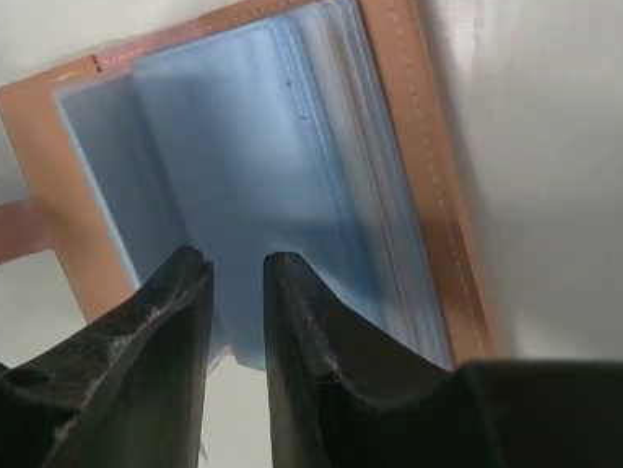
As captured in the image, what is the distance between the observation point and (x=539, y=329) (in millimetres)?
150

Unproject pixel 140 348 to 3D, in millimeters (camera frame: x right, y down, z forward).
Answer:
(-23, 15, 84)

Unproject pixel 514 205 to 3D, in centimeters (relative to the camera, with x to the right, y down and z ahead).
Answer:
(4.2, -0.6, 13.9)

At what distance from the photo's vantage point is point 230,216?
0.547ft

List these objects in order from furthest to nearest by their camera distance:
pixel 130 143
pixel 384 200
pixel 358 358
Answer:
pixel 130 143
pixel 384 200
pixel 358 358

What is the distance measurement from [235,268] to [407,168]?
58 millimetres

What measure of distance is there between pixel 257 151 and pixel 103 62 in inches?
2.59

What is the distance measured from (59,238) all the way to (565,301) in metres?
0.17

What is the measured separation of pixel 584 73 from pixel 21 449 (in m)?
0.11

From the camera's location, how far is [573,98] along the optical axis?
12.3 centimetres

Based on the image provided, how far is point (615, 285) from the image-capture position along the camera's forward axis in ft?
0.44

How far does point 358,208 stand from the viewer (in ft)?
0.48

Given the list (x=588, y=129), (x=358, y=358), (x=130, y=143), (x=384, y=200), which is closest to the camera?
(x=358, y=358)

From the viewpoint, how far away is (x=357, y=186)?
14.3 centimetres

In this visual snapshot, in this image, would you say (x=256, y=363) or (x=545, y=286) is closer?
(x=545, y=286)

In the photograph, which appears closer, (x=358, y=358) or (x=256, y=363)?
(x=358, y=358)

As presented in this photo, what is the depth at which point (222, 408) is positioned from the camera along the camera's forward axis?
23.6 cm

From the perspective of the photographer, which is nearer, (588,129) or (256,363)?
(588,129)

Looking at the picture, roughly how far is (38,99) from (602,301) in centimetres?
17.1

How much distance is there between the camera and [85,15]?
0.601 feet

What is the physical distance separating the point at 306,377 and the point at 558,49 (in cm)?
8.1

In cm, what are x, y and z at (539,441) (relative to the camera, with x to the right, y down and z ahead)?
(1.1, 1.0, 3.3)

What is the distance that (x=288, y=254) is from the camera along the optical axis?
13.6 centimetres
